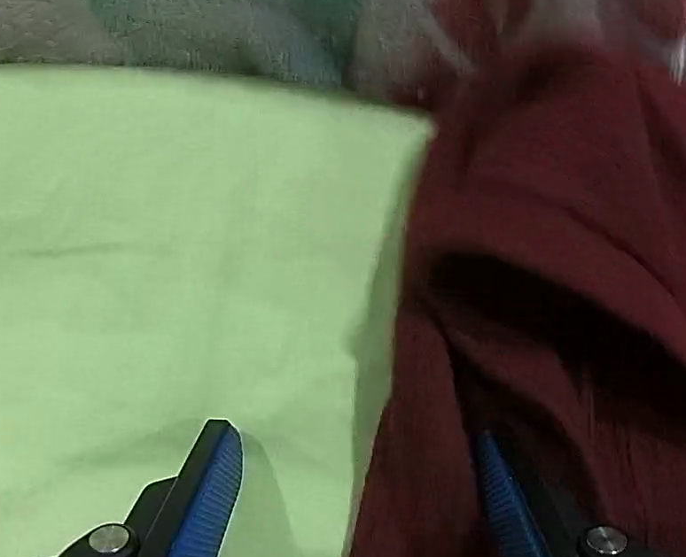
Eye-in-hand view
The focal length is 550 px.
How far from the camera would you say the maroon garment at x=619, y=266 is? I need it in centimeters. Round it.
12 cm.
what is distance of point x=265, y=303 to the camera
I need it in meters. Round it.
0.13 m.
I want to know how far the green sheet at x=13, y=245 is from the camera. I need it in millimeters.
111 mm.
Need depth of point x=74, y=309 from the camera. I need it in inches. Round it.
4 in.
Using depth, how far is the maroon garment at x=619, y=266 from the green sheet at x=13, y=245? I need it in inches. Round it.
6 in.
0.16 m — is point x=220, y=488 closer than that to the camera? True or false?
True.
